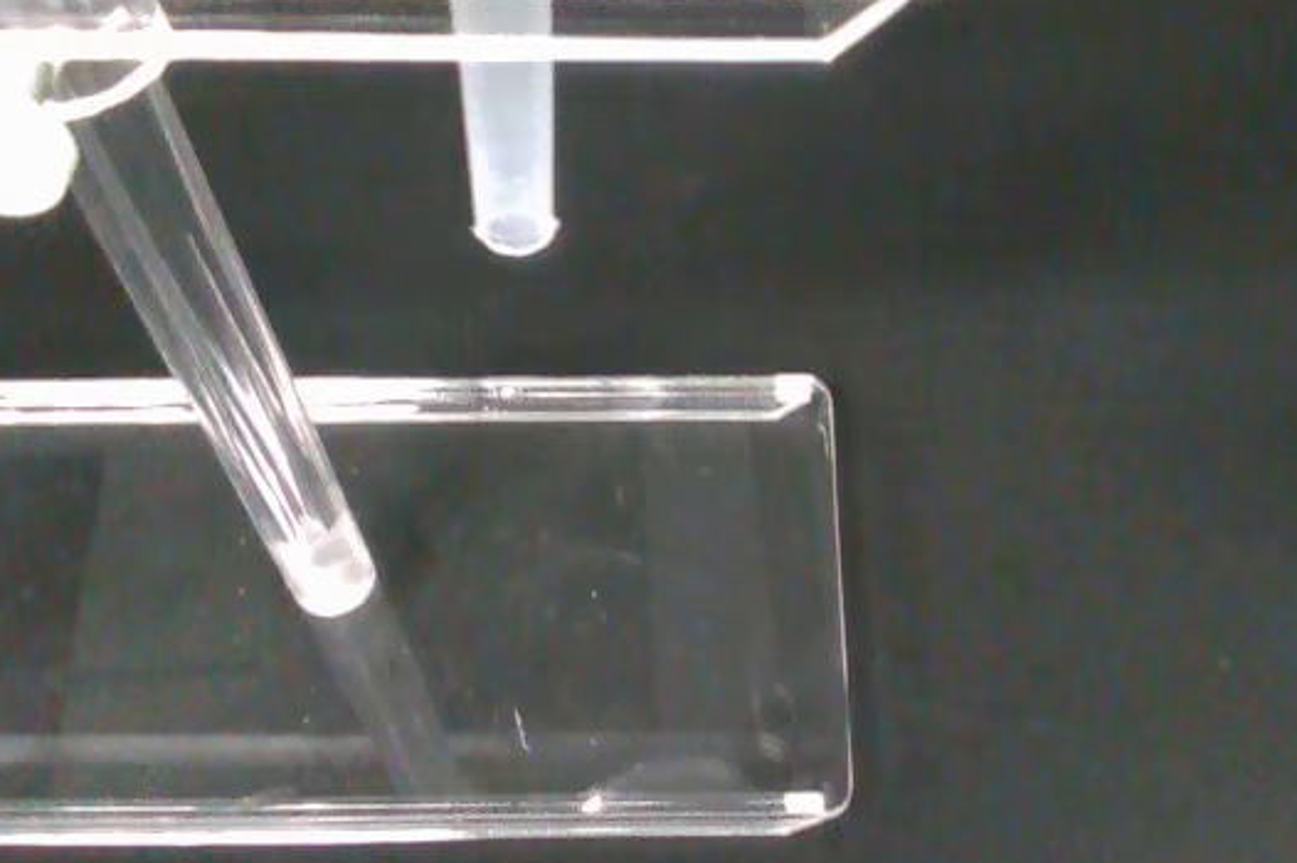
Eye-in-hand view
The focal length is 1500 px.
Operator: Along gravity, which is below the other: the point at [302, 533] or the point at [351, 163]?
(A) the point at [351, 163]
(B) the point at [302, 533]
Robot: (A) the point at [351, 163]
